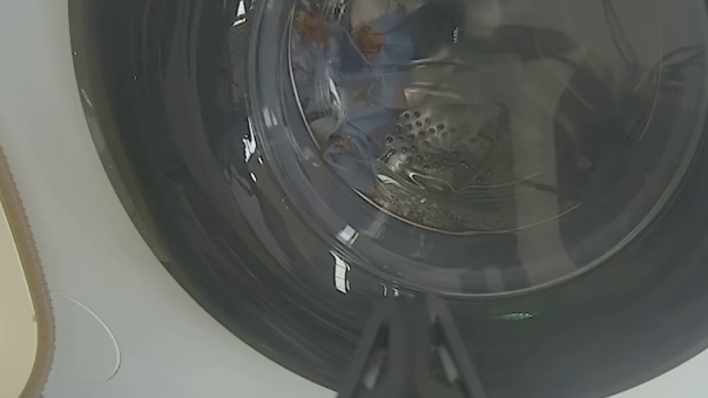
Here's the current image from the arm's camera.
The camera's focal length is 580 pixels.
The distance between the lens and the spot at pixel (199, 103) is 38.0 cm.
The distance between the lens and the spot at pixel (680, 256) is 35.5 cm.
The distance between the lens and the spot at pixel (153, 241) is 41.5 cm.
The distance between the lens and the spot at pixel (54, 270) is 50.6 cm.
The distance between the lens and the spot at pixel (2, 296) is 44.4 cm.
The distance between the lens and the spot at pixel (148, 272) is 48.5 cm.
